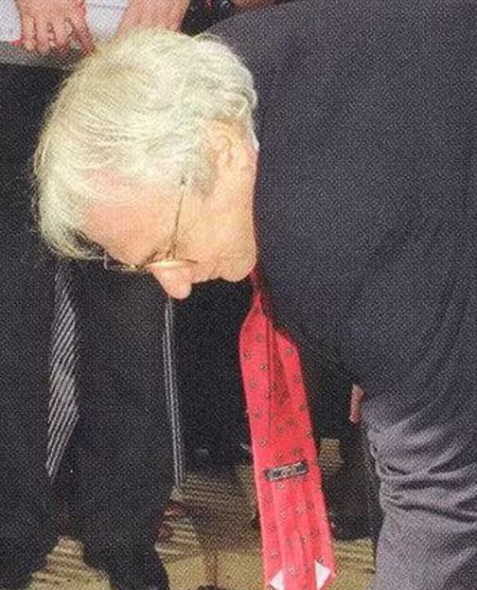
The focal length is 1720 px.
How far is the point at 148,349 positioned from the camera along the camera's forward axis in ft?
9.85

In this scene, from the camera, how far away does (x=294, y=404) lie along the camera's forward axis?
2.14 metres

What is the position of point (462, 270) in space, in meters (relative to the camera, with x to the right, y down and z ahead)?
(0.22, -0.02, 1.72)

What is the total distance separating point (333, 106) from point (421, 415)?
12.5 inches

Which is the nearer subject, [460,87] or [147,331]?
[460,87]

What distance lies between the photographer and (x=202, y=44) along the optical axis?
172 cm

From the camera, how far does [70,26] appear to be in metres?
2.81

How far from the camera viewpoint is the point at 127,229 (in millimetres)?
1670

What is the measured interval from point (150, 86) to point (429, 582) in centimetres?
56

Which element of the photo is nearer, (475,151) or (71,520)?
(475,151)

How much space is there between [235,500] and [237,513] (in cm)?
13

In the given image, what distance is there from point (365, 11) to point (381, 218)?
0.26 m

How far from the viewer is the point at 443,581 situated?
1.70 metres

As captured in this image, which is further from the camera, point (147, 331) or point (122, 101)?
point (147, 331)

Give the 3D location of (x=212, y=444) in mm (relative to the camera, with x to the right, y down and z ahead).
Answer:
(-61, 346, 4002)

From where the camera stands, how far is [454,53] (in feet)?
5.90

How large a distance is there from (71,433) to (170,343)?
0.28 m

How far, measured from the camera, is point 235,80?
66.7 inches

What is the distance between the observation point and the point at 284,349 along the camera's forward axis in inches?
84.2

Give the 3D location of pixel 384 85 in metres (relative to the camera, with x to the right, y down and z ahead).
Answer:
(0.15, -0.21, 1.74)

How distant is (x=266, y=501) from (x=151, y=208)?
0.64m
